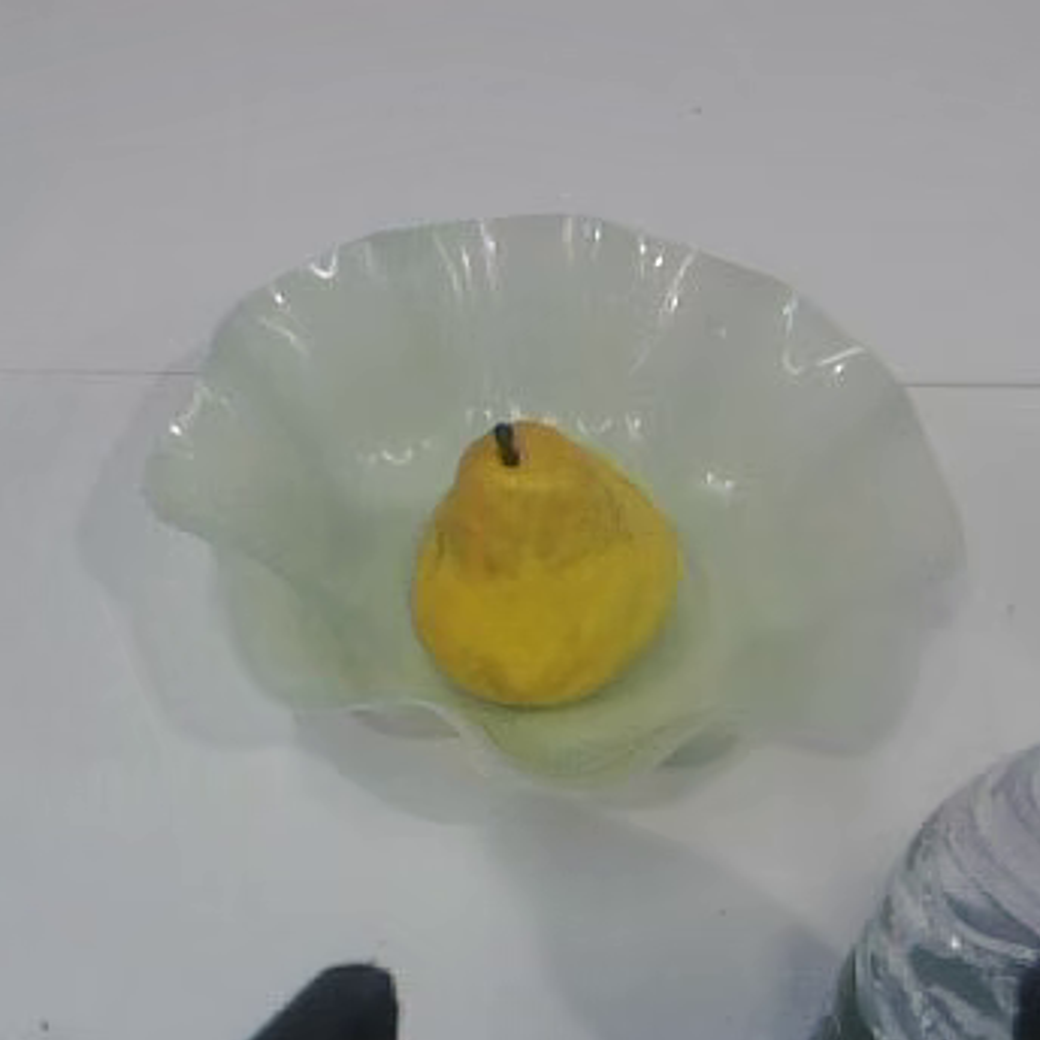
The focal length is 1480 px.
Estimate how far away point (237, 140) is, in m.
0.56
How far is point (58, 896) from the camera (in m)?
0.37
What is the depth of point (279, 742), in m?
0.40
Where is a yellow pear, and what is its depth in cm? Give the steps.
Location: (545, 566)
Edges: (479, 697), (605, 459)
Size in pixels = sqrt((605 - 479)^2 + (697 - 459)^2) = 269 px
Real size: about 7.1 cm
Depth = focal length * real size / size in pixels = 1480 * 7.1 / 269 = 39.1 cm
